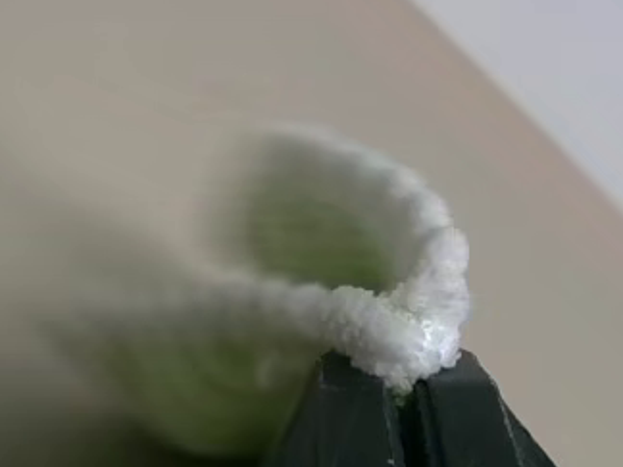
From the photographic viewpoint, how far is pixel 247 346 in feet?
0.312

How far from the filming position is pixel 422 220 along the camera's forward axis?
91mm

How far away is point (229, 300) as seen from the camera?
9.7cm

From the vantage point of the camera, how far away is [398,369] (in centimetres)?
7.6

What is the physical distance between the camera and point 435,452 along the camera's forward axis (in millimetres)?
68

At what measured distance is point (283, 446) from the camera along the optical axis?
6.8cm

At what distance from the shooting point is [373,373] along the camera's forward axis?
0.076m

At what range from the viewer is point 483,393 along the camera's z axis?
0.073 metres
